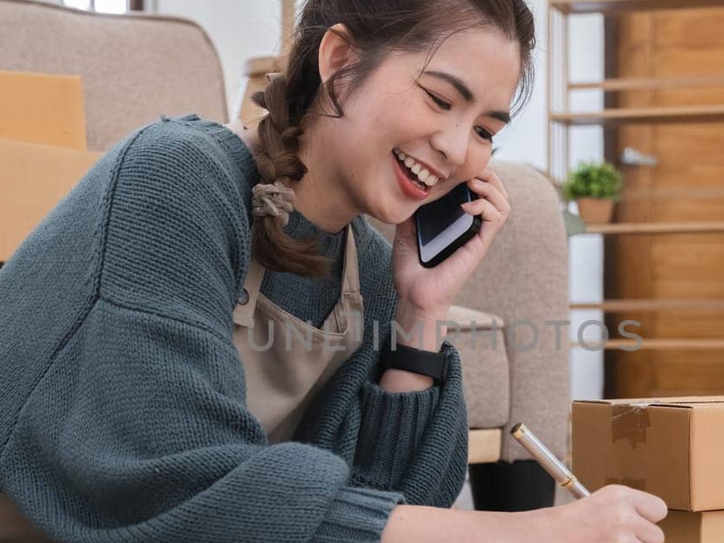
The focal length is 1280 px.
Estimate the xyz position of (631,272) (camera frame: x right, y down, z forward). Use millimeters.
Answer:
(1018, 2, 4779)

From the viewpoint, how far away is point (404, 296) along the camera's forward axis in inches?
47.3

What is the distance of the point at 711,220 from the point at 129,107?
317cm

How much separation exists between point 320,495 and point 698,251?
4070 mm

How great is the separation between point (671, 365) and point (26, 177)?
11.4 ft

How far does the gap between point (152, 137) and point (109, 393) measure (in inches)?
8.8

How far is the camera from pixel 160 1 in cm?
422

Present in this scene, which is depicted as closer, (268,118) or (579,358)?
(268,118)

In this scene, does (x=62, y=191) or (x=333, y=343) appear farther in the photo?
(x=62, y=191)

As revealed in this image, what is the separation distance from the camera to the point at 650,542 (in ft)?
2.88

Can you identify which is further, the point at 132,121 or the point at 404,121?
the point at 132,121

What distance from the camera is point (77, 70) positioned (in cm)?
201

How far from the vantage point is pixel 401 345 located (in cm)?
118

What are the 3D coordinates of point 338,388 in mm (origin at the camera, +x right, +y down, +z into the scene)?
(-21, 103, 1132)

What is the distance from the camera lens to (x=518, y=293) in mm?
1846

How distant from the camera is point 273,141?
106 centimetres

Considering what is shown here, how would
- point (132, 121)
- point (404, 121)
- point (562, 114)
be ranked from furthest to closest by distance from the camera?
1. point (562, 114)
2. point (132, 121)
3. point (404, 121)

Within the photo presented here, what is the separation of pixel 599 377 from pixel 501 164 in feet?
9.54

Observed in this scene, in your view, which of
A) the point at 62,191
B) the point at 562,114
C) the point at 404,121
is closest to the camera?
the point at 404,121

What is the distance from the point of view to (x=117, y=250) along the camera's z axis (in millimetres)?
940

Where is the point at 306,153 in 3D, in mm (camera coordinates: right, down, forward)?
(-46, -99, 1095)

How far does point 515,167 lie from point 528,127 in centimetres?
296

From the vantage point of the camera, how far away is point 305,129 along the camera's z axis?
1.10 meters
